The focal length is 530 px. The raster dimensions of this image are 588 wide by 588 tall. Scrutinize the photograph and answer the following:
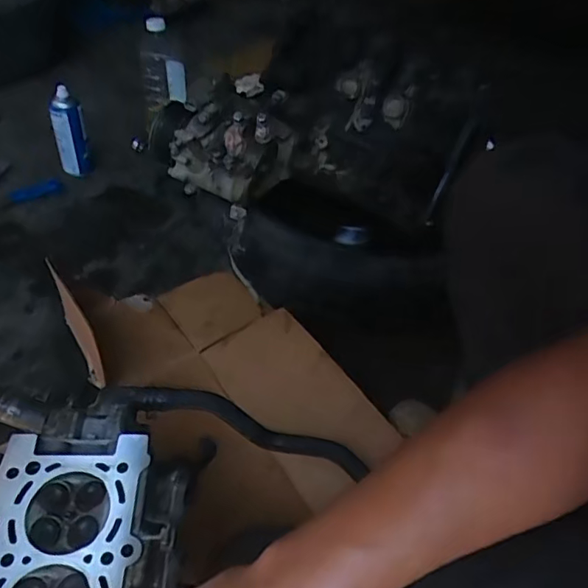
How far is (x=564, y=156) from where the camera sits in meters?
1.316

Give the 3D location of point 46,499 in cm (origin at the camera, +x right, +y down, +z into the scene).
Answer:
(-22.7, 18.9, 48.7)

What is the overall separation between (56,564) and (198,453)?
20.1 cm

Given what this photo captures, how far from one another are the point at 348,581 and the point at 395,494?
1.96 inches

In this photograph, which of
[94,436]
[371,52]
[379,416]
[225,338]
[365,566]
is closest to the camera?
[365,566]

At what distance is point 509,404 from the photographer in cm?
29.3

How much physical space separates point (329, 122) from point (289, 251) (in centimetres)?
25.7

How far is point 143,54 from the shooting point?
47.26 inches

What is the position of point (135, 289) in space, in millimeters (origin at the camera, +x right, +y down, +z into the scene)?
(-287, -7, 956)

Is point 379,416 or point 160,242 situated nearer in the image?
point 379,416

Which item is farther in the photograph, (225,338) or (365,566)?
(225,338)

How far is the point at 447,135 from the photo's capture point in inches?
36.75

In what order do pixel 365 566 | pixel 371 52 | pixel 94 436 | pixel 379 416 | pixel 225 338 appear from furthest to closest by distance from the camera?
1. pixel 371 52
2. pixel 225 338
3. pixel 379 416
4. pixel 94 436
5. pixel 365 566

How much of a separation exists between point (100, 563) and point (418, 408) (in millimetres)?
485

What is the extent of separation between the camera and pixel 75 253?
107.0cm

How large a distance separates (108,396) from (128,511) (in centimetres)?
14.6

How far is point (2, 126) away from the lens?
123.4 cm

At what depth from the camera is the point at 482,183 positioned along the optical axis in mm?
1089

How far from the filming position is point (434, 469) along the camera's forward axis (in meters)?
0.293

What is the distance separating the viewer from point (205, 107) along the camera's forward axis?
82.6 cm

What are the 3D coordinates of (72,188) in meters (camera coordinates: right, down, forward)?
(-0.481, -0.230, 1.151)

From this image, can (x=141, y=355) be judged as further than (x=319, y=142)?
No

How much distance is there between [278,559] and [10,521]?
1.004 feet
